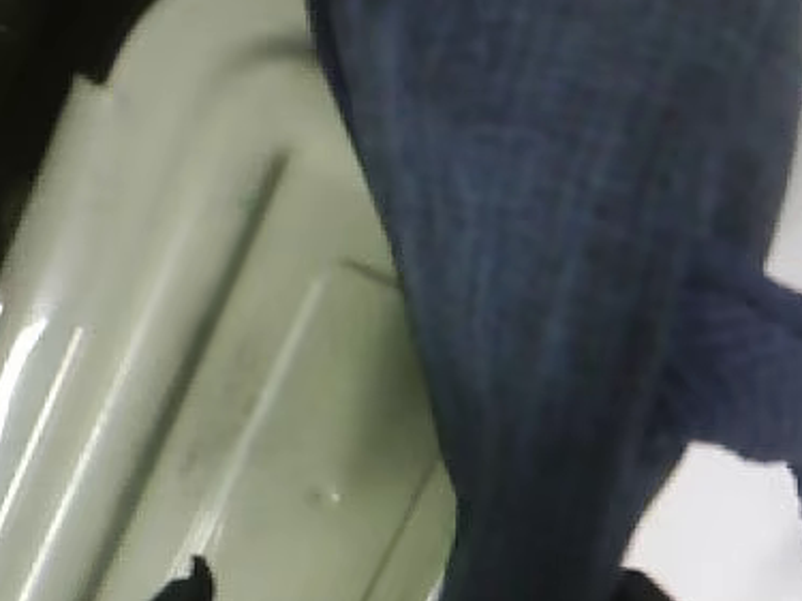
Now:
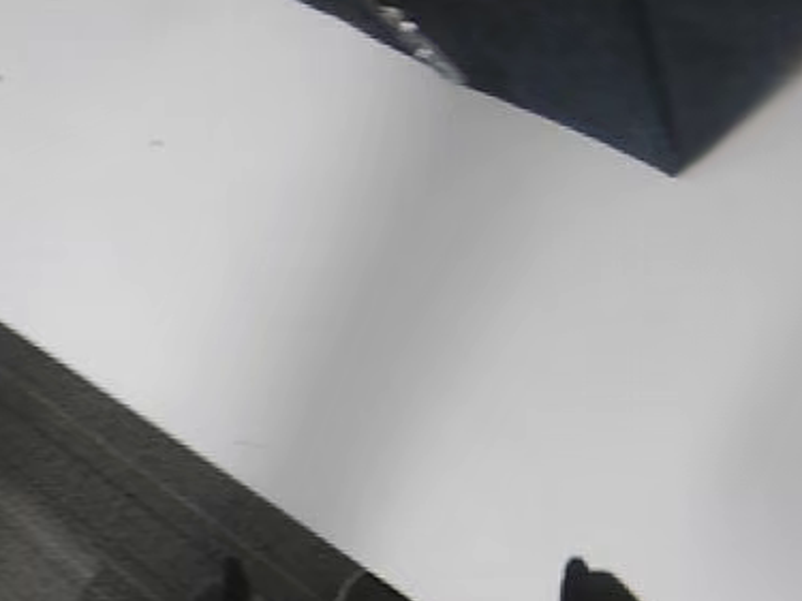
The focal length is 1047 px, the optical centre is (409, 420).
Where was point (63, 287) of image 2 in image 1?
out of view
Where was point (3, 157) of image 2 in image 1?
out of view
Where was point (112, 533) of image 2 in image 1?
out of view
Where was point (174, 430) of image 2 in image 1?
out of view
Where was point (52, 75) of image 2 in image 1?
out of view
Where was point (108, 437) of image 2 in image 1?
out of view
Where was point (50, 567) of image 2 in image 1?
out of view
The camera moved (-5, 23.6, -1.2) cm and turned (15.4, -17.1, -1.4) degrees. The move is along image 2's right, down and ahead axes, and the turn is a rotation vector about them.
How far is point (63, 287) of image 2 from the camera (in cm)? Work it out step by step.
Same point in image 1: out of view, so can't triangulate
Estimated depth ≈ 39.1 cm
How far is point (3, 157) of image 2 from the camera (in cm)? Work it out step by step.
Same point in image 1: out of view, so can't triangulate
Estimated depth ≈ 41.2 cm
